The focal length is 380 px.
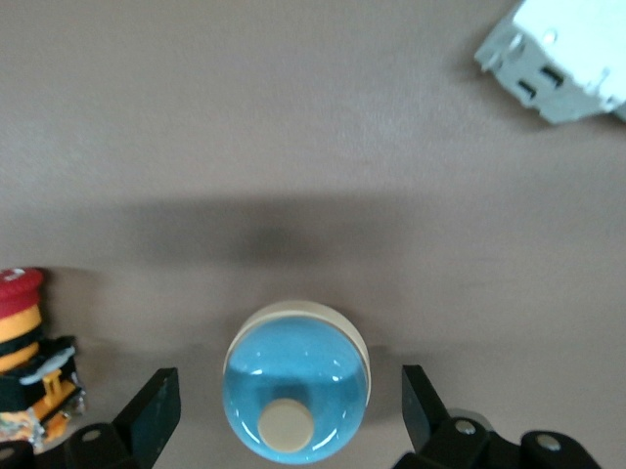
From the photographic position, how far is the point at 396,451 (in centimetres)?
17.5

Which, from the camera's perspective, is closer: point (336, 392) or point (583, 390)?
point (336, 392)

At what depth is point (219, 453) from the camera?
0.181 metres

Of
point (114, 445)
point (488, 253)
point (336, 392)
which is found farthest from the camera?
point (488, 253)

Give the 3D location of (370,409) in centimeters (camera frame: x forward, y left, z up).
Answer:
(17.3, -2.5, -8.0)

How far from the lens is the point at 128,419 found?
114 millimetres

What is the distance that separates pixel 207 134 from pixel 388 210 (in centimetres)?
8.2

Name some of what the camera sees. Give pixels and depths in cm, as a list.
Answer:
- blue bell (296, 381): 13.7 cm

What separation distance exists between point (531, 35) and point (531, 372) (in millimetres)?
134

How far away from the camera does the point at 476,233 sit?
15.7cm

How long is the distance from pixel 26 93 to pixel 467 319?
0.212 metres

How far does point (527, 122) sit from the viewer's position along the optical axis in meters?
0.148

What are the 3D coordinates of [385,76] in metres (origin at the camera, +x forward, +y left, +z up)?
(0.149, -0.028, 0.063)

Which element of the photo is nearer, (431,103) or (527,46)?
(527,46)

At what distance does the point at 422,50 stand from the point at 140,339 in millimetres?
174

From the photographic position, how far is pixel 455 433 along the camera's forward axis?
102 mm

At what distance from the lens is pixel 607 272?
155 mm

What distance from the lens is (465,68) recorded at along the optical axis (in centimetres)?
14.7
